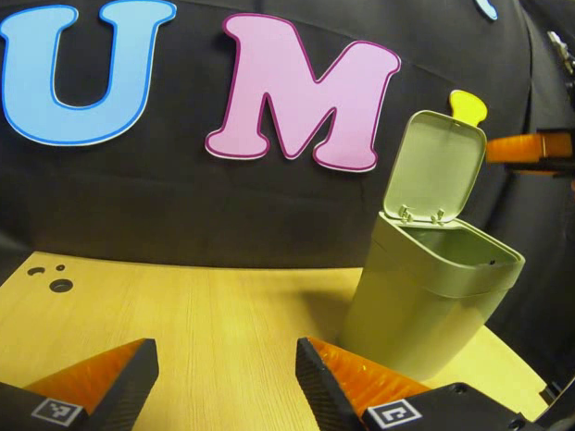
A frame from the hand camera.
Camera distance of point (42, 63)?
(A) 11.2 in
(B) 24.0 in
A
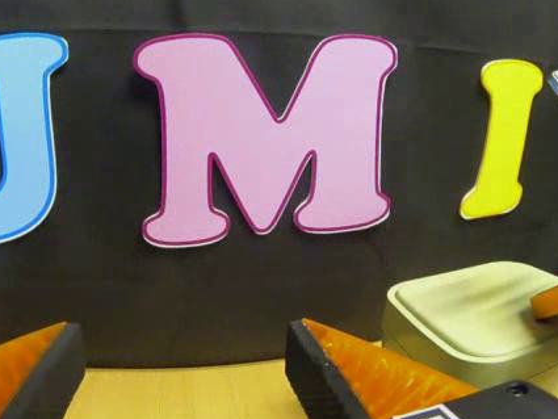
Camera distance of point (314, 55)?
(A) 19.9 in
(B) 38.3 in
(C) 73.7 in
A
